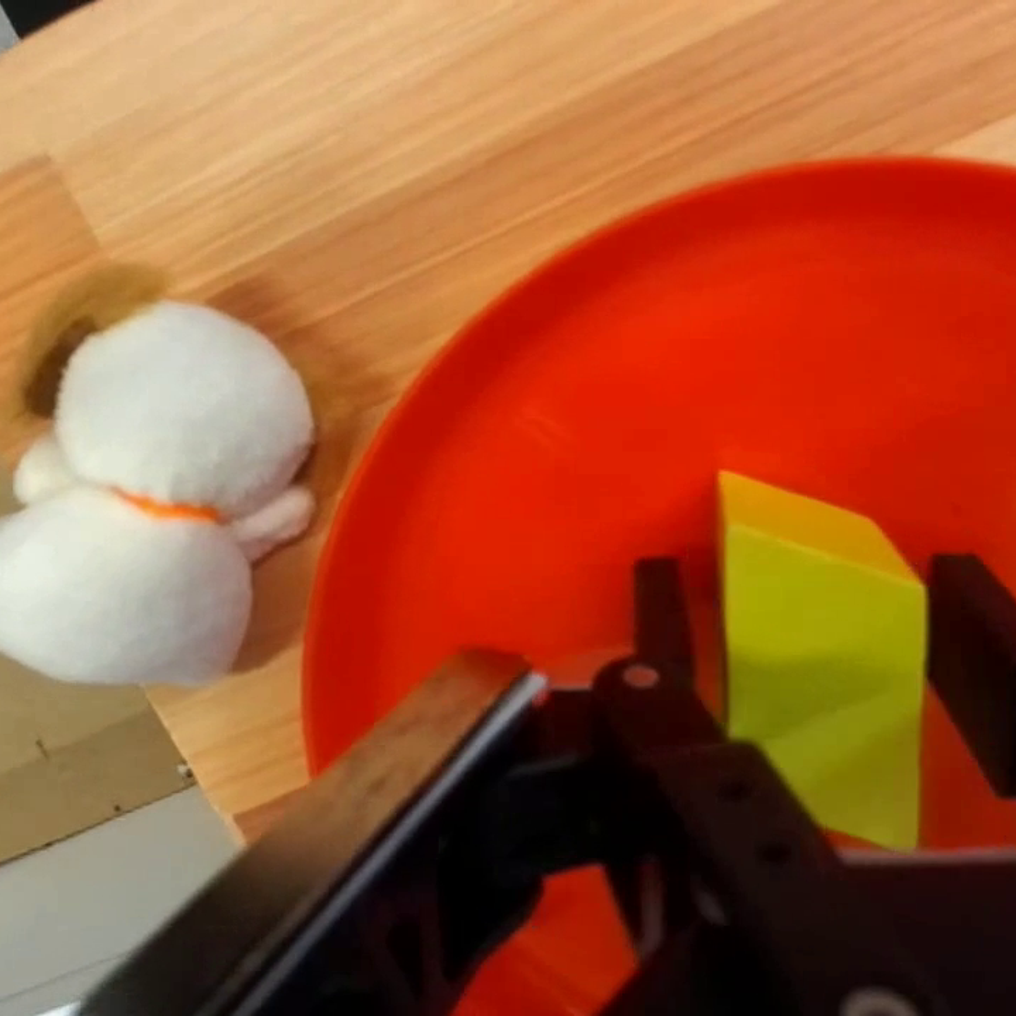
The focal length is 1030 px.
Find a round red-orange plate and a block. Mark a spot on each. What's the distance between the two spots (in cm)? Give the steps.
Round red-orange plate: pixel (923, 336), depth ~ 17.0 cm
Block: pixel (823, 594), depth ~ 15.4 cm
Difference across the image ~ 4.5 cm
Depth difference = 17.0 - 15.4 = 1.6 cm
Total distance = sqrt(difference across the image**2 + depth difference**2) = sqrt(4.5**2 + 1.6**2) = 4.8 cm
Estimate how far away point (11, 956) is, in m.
0.258
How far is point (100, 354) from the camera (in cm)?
14.6
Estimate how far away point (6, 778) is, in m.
0.315
